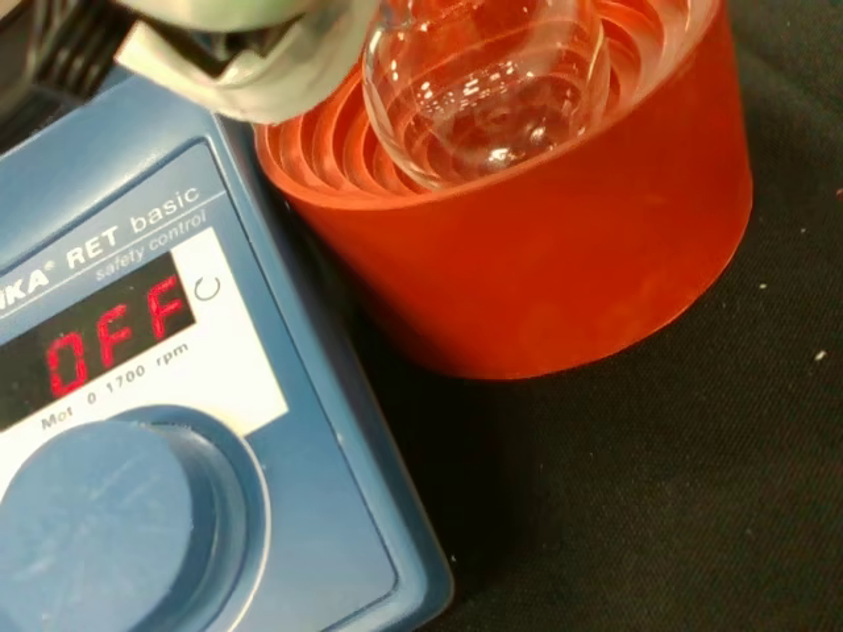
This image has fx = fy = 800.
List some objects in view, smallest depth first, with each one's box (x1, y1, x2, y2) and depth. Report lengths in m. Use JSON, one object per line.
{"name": "blue hotplate stirrer", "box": [0, 78, 452, 632], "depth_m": 0.120}
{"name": "red flask stand", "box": [257, 0, 752, 379], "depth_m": 0.137}
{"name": "clear glass flask", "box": [364, 0, 610, 188], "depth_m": 0.154}

